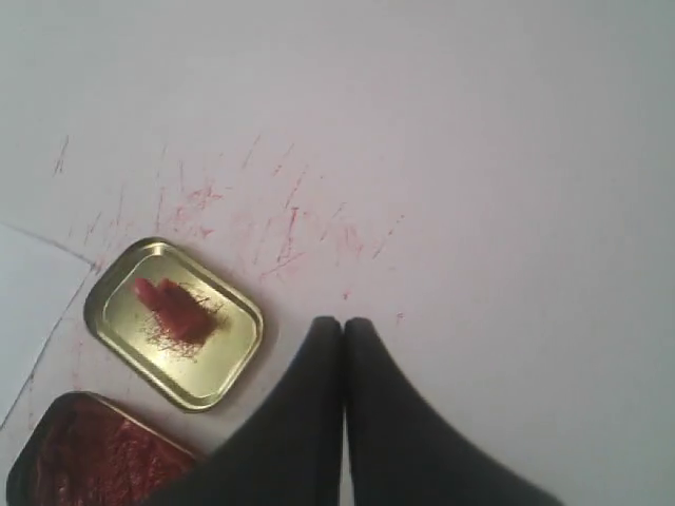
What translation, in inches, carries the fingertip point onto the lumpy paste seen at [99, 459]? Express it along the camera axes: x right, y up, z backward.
(-6.0, -4.5, -8.6)
